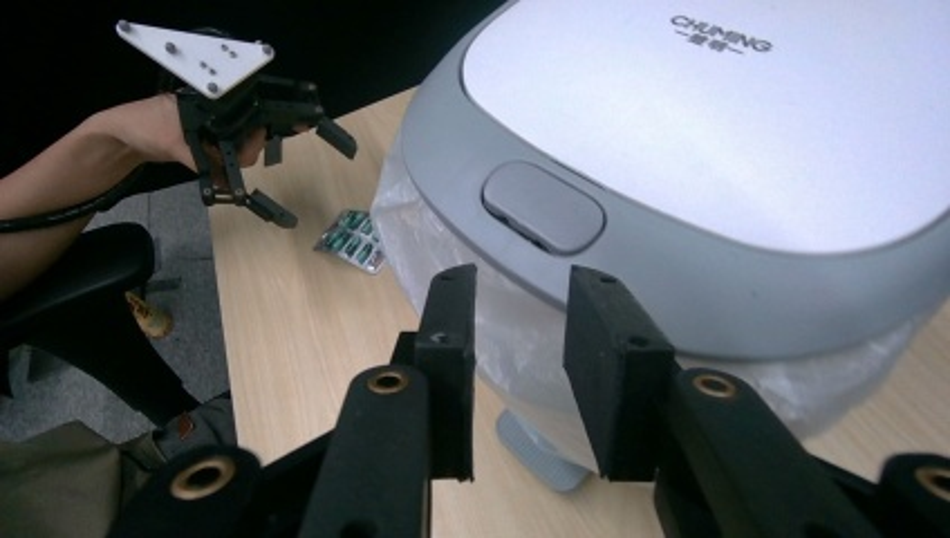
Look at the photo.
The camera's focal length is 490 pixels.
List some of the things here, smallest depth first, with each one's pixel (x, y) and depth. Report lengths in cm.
white gray trash can: [774, 196]; 13.0 cm
black chair: [77, 312]; 46.5 cm
pill blister pack: [352, 236]; 47.5 cm

